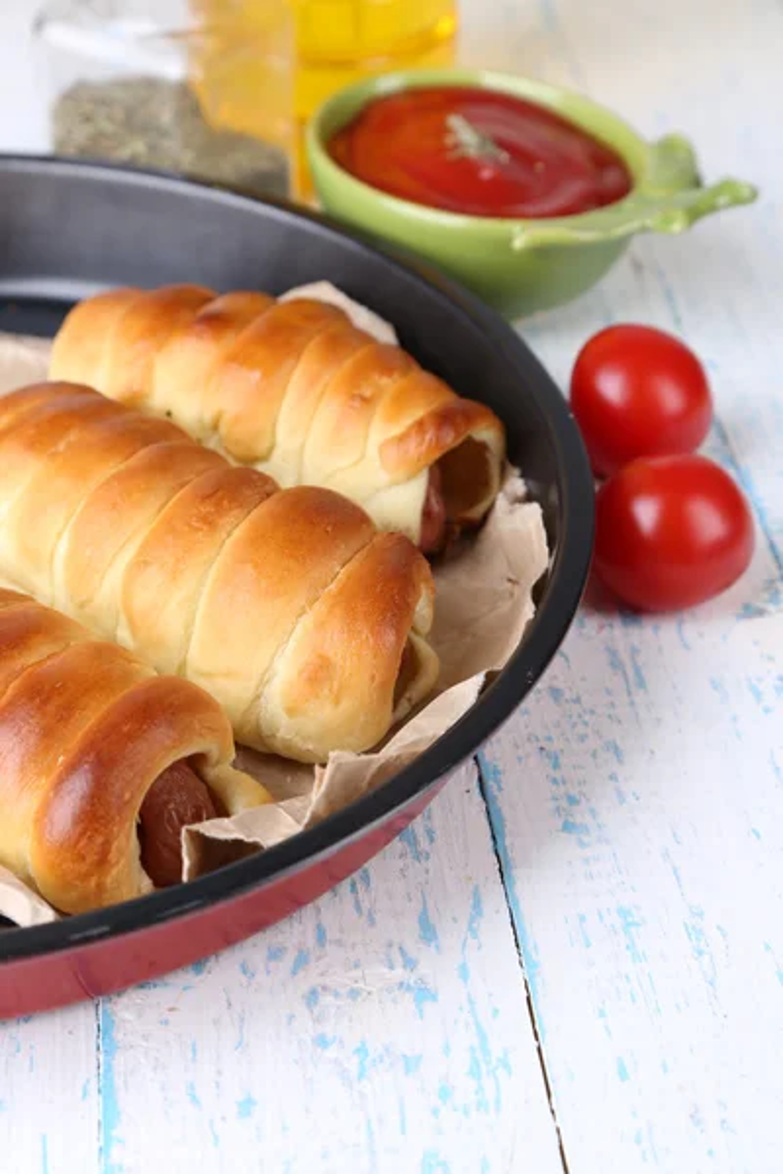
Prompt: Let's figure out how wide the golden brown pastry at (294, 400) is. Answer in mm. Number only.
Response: 43

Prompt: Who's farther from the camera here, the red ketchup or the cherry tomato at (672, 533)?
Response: red ketchup

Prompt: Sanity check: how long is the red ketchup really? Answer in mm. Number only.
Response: 82

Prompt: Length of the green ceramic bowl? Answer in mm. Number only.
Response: 118

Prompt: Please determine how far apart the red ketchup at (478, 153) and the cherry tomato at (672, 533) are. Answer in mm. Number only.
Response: 144

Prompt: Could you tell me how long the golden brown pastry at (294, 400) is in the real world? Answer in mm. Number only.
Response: 110

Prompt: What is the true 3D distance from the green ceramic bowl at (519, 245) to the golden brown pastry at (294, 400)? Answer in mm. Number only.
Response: 81

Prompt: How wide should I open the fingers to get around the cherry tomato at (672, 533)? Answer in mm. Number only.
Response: 36

